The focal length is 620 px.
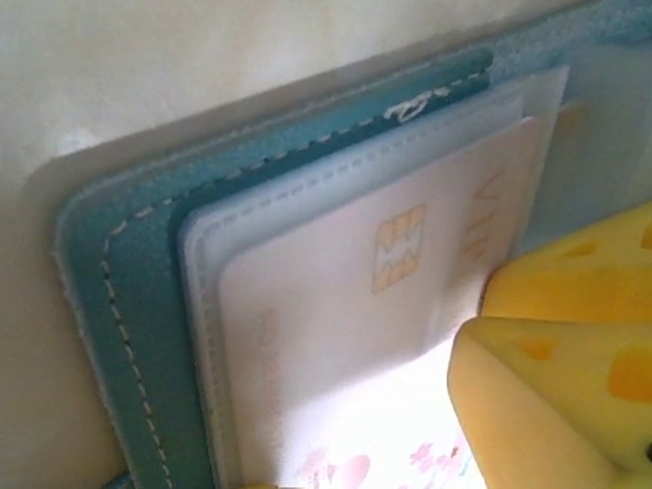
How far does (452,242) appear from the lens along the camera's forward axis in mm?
91

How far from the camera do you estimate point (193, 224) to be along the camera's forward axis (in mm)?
60

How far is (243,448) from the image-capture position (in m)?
0.08

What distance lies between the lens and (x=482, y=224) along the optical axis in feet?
0.31

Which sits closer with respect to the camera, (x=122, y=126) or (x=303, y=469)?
(x=122, y=126)

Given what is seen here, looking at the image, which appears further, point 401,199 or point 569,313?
point 569,313

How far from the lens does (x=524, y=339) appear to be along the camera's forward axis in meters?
0.09

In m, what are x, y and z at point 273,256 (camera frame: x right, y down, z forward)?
(-0.006, 0.001, 0.068)

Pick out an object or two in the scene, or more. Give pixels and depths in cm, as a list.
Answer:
- pale credit card (354, 309): 8.3 cm

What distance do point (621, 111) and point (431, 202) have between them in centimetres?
3.7

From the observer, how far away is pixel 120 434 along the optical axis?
69 mm

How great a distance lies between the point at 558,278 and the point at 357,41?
0.05 metres

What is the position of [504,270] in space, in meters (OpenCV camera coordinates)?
(0.029, 0.004, 0.104)

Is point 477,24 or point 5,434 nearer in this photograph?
point 5,434

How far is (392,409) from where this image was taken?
103mm

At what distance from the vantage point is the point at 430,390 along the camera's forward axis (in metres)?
0.11

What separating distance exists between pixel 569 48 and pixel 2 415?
0.287 feet
